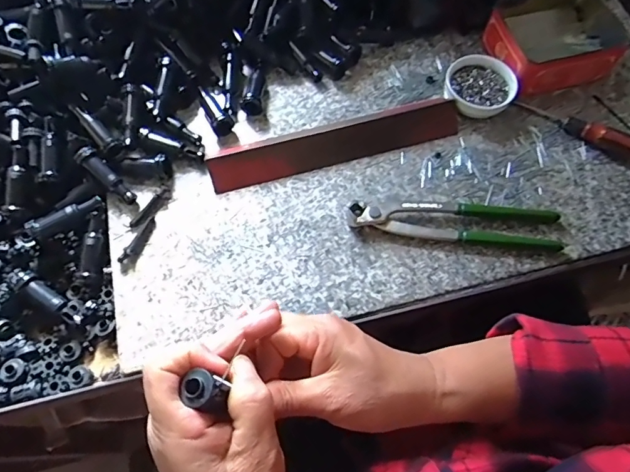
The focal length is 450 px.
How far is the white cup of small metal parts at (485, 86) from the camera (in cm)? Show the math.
Edge pixels: (444, 86), (518, 86)
Physical size across the view ≈ 8.0 cm
Apparent size = 518 − 444 = 74 px
Distance = focal length × physical size ÷ apparent size = 450 × 8.0 ÷ 74 = 48.6 cm
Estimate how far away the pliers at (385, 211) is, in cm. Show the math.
Edge pixels: (348, 224), (560, 242)
Physical size across the view ≈ 20.2 cm
Apparent size = √((560 − 348)² + (242 − 224)²) = 213 px
Distance = focal length × physical size ÷ apparent size = 450 × 20.2 ÷ 213 = 42.7 cm
